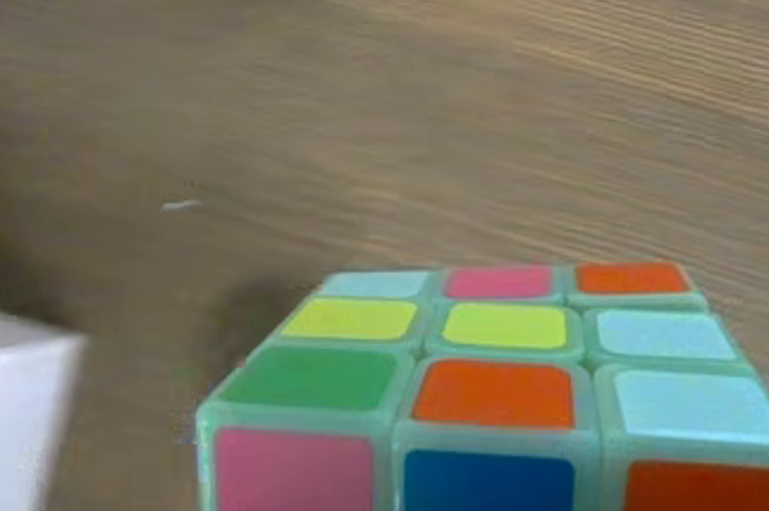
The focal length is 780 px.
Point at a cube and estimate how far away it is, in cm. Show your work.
Position in the image: (493, 454)
Edge pixels: (395, 479), (596, 491)
Apparent size = sqrt((596 - 395)**2 + (491 - 479)**2) = 201 px
Real size ~ 1.8 cm
Distance from the camera = focal length * real size / apparent size = 780 * 1.8 / 201 = 7.0 cm
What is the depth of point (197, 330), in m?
0.313
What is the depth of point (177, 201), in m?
0.314
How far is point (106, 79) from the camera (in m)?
0.316
